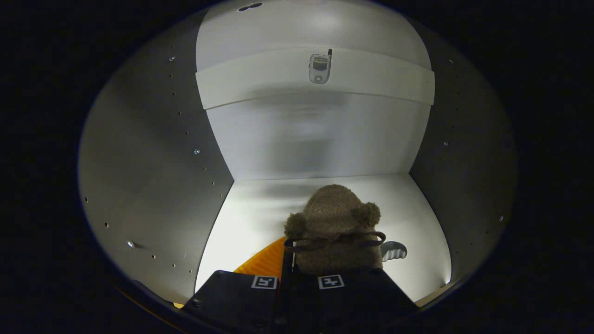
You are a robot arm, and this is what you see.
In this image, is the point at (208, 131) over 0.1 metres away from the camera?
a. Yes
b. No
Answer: a. Yes
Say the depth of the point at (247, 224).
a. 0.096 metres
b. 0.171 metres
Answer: b. 0.171 metres
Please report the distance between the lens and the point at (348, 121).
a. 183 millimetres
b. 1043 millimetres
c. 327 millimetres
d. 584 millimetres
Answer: a. 183 millimetres
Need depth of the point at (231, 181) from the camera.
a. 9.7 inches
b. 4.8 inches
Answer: a. 9.7 inches
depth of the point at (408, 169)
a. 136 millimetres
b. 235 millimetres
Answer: b. 235 millimetres
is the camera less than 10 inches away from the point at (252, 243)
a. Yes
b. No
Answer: a. Yes
